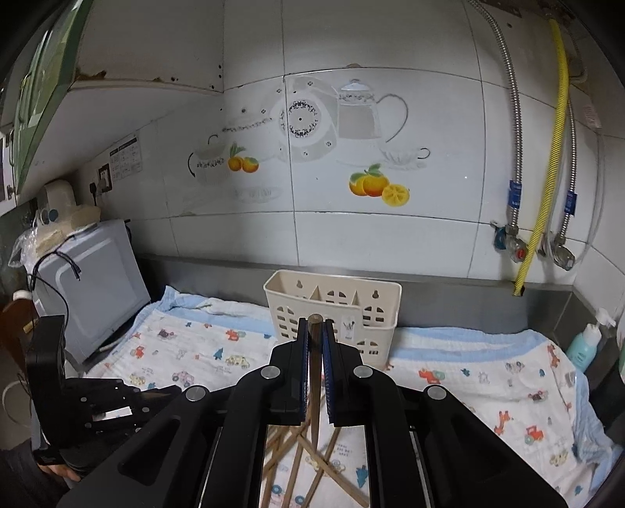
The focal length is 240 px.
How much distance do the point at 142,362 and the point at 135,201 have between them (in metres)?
0.430

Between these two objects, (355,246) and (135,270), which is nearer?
(355,246)

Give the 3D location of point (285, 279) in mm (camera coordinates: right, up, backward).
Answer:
(-44, -22, -396)

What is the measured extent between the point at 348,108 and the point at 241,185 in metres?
0.240

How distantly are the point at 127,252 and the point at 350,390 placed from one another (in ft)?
2.068

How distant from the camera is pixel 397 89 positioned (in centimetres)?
28.3

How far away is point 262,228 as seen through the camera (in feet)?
1.510

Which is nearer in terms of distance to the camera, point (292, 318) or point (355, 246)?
point (292, 318)

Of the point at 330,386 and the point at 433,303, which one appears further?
the point at 433,303

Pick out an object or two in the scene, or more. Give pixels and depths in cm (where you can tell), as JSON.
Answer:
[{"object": "holder", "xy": [332, 309], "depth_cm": 31.2}, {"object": "grey microwave", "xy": [94, 281]}, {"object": "blue soap bottle", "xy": [586, 344]}]

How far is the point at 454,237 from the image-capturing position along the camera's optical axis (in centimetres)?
36.7

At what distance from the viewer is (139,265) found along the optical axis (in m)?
0.592

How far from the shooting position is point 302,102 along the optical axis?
1.083ft

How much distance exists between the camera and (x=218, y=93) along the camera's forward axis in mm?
340

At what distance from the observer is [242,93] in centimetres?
34.1

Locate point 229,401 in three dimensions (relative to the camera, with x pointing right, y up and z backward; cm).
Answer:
(-2.5, -4.2, -6.3)

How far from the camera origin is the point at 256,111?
1.161ft

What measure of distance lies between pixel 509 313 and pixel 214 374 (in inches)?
23.12
